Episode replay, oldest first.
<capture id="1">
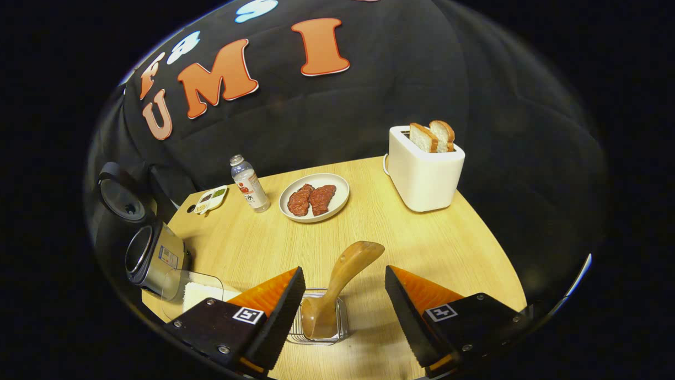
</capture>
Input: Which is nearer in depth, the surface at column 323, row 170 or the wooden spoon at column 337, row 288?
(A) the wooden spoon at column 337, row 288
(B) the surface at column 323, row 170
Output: A
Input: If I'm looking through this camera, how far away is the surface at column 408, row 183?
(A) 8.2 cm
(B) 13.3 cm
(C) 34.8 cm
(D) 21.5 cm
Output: C
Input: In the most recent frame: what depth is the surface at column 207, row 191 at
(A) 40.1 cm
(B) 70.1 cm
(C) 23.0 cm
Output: B
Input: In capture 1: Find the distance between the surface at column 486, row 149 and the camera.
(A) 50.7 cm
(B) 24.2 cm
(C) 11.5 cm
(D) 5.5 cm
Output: A
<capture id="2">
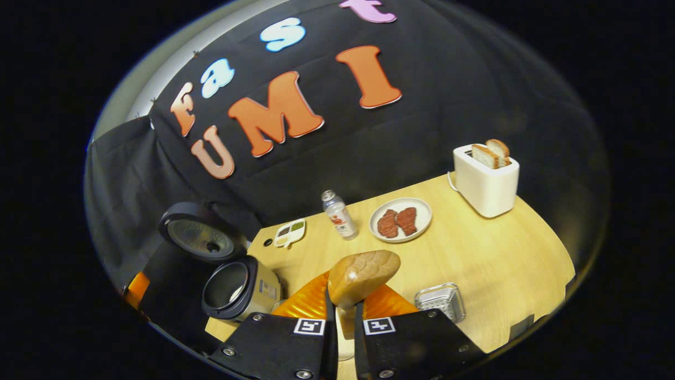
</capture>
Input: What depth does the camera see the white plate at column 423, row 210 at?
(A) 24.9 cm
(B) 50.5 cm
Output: B
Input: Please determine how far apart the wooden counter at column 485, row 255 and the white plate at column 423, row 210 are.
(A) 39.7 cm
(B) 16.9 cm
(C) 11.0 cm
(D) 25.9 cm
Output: D
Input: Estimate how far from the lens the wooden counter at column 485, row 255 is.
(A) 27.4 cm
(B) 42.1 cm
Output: A
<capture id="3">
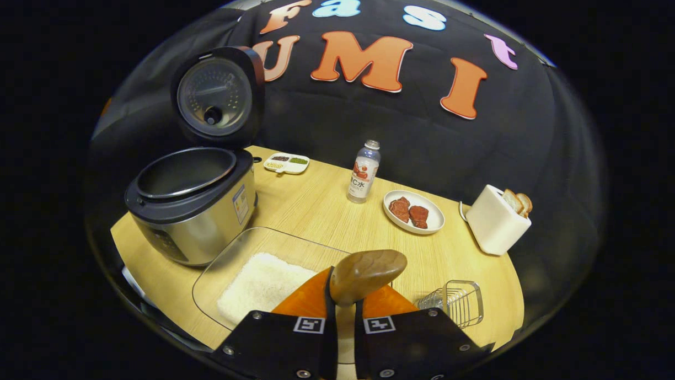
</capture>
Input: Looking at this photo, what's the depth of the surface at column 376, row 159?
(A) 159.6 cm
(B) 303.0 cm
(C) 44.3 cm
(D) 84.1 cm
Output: C
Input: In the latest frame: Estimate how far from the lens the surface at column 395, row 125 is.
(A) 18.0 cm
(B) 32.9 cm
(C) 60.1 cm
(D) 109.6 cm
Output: C
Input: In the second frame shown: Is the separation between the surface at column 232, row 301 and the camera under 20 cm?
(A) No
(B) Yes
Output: A
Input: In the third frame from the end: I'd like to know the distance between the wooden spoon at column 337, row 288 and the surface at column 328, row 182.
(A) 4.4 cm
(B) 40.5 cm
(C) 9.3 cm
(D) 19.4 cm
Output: B
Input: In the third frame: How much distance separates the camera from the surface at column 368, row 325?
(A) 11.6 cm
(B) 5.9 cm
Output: B
